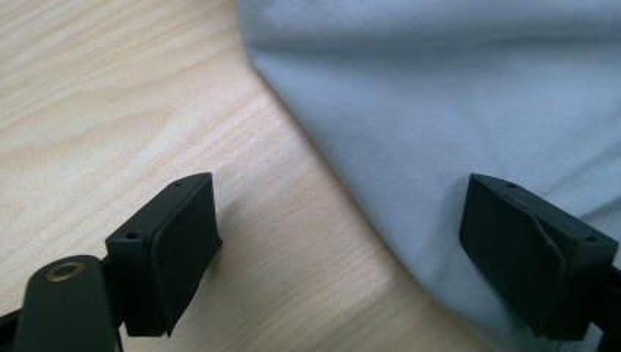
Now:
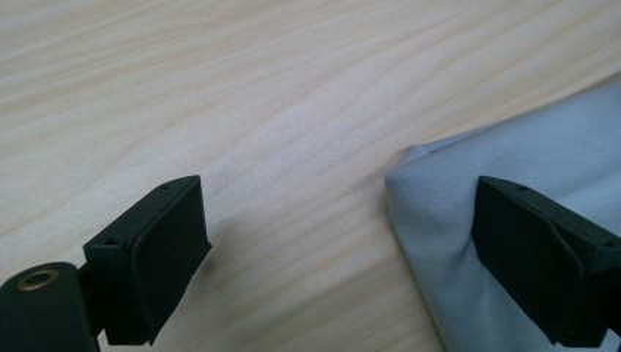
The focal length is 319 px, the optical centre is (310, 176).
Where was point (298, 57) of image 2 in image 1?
out of view
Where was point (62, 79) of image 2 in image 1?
out of view
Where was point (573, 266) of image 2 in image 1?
on the gripper
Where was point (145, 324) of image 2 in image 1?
on the gripper
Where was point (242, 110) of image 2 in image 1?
out of view
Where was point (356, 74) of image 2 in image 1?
out of view
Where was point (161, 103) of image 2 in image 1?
out of view
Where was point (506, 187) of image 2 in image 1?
on the gripper
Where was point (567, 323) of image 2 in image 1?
on the gripper
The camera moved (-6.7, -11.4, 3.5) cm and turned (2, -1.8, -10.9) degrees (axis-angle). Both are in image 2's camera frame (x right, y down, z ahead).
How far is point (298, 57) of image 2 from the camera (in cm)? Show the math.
Match in image 1: out of view, so can't triangulate
Depth ≈ 13.5 cm
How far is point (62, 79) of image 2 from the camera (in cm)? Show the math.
Match in image 1: out of view, so can't triangulate
Depth ≈ 12.7 cm
